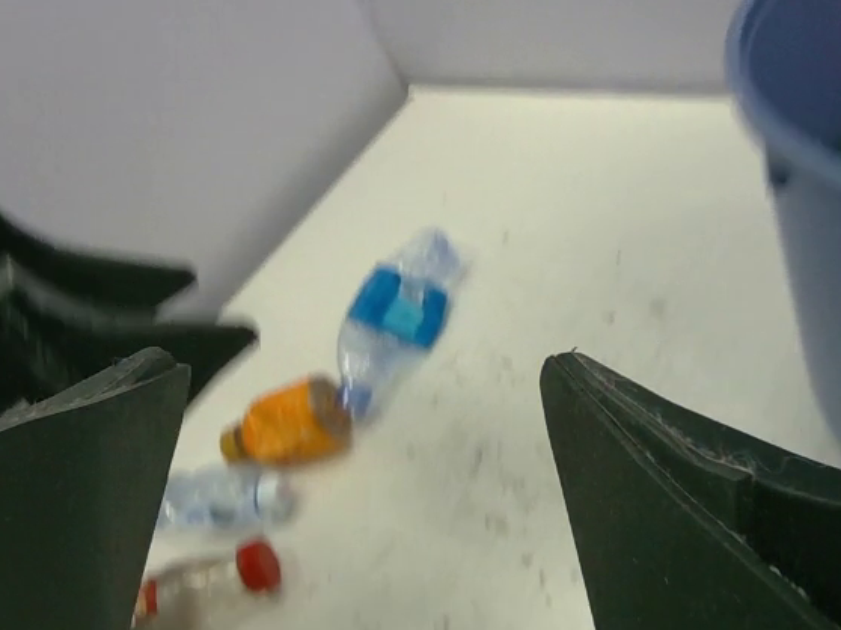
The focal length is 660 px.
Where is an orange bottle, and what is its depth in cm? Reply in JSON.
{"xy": [293, 430], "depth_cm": 55.7}
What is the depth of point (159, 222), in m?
0.782
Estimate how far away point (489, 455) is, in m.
0.507
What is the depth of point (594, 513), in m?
0.117
